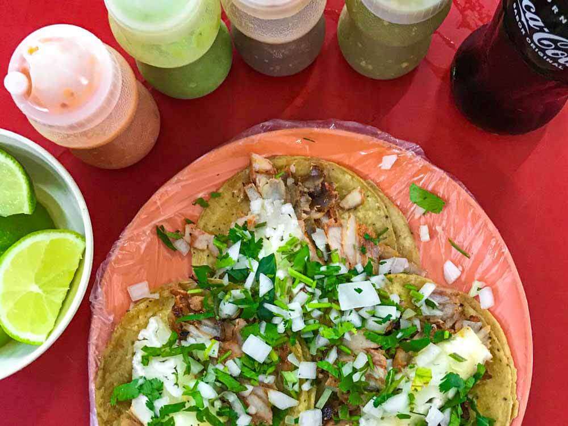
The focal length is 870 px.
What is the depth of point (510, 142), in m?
0.485
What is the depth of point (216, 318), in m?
0.441
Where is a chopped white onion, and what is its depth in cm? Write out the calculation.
Location: (357, 295)
Edge pixels: (338, 295), (378, 295)
Apparent size = 378 − 338 = 40 px
Physical size ≈ 2.0 cm
Distance from the camera = focal length × physical size ÷ apparent size = 870 × 2.0 ÷ 40 = 43.5 cm
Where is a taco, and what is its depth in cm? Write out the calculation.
Location: (314, 210)
Edge pixels: (212, 198), (408, 225)
Apparent size = √((408 − 212)² + (225 − 198)²) = 198 px
Physical size ≈ 10.4 cm
Distance from the camera = focal length × physical size ÷ apparent size = 870 × 10.4 ÷ 198 = 45.7 cm
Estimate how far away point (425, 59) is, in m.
0.491
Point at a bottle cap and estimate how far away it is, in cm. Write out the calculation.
Location: (63, 78)
Edge pixels: (12, 56), (117, 98)
Apparent size = √((117 − 12)² + (98 − 56)²) = 113 px
Physical size ≈ 5.1 cm
Distance from the camera = focal length × physical size ÷ apparent size = 870 × 5.1 ÷ 113 = 39.3 cm
